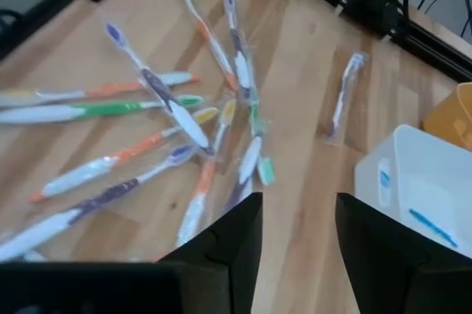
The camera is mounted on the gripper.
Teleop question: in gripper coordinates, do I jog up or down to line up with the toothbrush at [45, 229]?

Down.

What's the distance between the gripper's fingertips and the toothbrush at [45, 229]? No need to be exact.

21 centimetres.

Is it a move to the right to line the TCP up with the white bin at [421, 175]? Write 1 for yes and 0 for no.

1

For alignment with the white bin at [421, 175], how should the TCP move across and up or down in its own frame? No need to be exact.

20 centimetres to the right, 11 centimetres down.

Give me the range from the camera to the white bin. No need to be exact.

41 centimetres.

